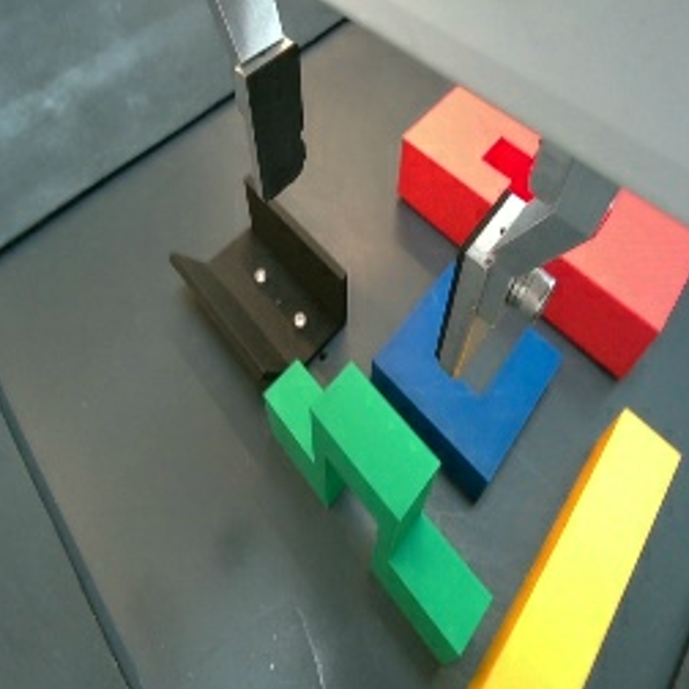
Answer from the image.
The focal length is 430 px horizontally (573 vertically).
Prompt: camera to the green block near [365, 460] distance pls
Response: Around 0.203 m.

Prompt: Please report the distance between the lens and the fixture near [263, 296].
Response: Around 0.361 m.

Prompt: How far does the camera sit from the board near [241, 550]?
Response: Around 0.280 m.

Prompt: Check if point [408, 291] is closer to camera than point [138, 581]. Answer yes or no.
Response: No.

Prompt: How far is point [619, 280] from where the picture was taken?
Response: Around 0.311 m.

